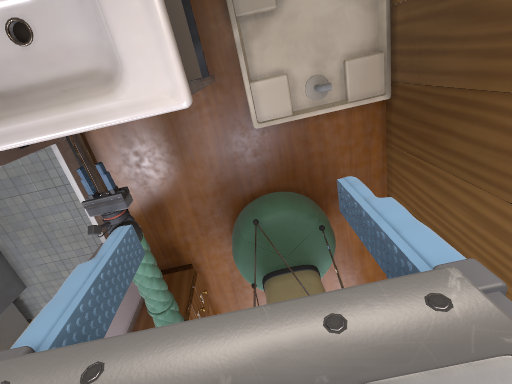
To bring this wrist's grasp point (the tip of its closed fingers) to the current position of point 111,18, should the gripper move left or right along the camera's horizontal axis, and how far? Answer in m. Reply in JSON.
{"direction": "left", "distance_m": 0.216}

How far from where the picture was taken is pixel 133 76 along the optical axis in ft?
1.541

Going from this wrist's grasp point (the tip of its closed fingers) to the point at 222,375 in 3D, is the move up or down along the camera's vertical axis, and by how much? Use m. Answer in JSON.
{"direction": "down", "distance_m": 0.020}

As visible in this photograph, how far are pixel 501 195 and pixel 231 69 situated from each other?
3.430 ft

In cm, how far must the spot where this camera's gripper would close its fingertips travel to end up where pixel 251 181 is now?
126.4

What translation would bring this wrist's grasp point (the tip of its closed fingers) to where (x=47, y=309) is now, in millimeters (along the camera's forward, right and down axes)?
(-54, -64, 28)

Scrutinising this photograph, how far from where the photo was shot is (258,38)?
114.0cm

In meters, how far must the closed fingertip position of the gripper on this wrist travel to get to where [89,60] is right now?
0.563

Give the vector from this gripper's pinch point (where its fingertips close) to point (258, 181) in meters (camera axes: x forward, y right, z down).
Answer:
(1.264, 0.023, -0.067)

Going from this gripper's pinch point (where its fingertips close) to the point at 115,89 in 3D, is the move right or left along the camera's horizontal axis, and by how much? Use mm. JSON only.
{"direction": "left", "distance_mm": 236}

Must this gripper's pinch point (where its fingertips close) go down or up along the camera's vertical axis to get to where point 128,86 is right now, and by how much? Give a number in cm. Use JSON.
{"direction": "up", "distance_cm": 19.5}

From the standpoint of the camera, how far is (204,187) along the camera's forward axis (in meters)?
1.410

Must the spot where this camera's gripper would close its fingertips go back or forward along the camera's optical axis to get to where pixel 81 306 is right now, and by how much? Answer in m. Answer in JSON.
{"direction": "back", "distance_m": 0.053}

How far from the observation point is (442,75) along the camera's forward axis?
2.957 feet

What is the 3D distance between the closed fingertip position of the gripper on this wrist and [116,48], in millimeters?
453

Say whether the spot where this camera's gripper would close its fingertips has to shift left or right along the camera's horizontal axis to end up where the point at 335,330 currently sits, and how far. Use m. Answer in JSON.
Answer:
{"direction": "right", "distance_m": 0.025}

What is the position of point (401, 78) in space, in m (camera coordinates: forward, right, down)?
(1.131, 0.593, -0.462)

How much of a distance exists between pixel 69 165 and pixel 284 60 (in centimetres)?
101.5

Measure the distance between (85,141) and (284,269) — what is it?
110.5 cm

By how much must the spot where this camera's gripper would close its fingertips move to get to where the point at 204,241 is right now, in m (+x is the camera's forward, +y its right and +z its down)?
(1.389, -0.276, 0.261)
